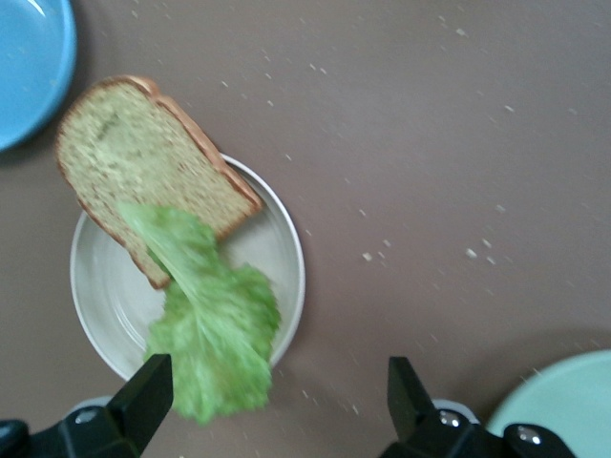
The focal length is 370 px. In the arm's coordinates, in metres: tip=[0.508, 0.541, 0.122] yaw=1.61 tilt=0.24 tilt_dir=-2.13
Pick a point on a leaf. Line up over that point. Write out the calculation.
Leaf: at (211, 320)
Spot straight below the gripper: (326, 309)
Error right in the picture ≈ -0.065 m
Error up in the picture ≈ 0.004 m
Picture right, in the arm's axes = (cos(yaw), sin(yaw)) = (cos(1.61), sin(1.61)) = (-0.039, 0.999)
Picture up, in the arm's axes = (-sin(yaw), cos(yaw)) = (-0.999, -0.039)
Move = error right × picture right + error up × picture up = -0.065 × (-0.039, 0.999) + 0.004 × (-0.999, -0.039) = (-0.001, -0.065) m
New position = tip + move = (0.508, 0.541) + (-0.001, -0.065) = (0.507, 0.476) m
Length of the move = √((-0.001)² + (-0.065)²) = 0.065 m
Lined up before the move (within 0.02 m)? 0.065 ≥ 0.02, so no
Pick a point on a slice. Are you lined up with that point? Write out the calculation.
Slice: at (143, 163)
Spot straight below the gripper: (326, 309)
Error right in the picture ≈ -0.127 m
Error up in the picture ≈ 0.112 m
Picture right, in the arm's axes = (cos(yaw), sin(yaw)) = (cos(1.61), sin(1.61)) = (-0.039, 0.999)
Picture up, in the arm's axes = (-sin(yaw), cos(yaw)) = (-0.999, -0.039)
Move = error right × picture right + error up × picture up = -0.127 × (-0.039, 0.999) + 0.112 × (-0.999, -0.039) = (-0.107, -0.131) m
New position = tip + move = (0.508, 0.541) + (-0.107, -0.131) = (0.401, 0.410) m
Length of the move = √((-0.107)² + (-0.131)²) = 0.169 m
Lined up (within 0.02 m)? 0.169 ≥ 0.02, so no
